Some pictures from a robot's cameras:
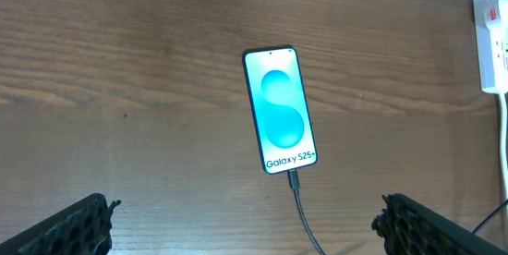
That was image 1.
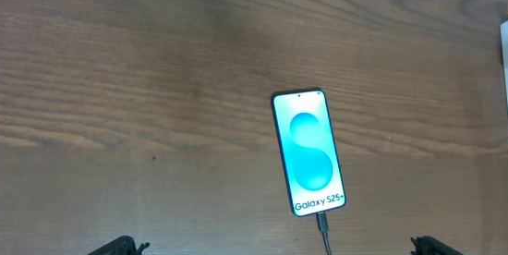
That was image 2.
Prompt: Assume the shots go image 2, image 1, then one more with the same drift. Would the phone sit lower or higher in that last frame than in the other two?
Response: higher

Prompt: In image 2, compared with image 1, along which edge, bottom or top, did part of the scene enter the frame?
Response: top

